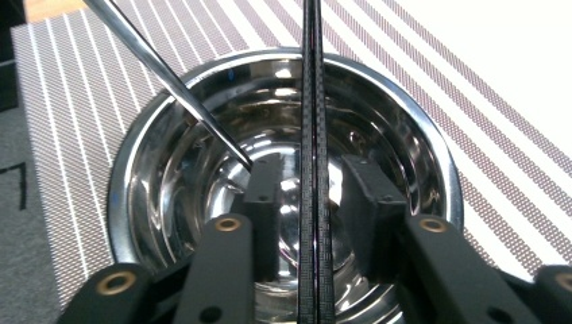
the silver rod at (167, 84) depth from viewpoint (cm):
13.0
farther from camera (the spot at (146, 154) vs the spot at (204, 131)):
spot at (204, 131)
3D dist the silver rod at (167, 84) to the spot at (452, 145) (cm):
16.9
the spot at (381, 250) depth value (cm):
7.5
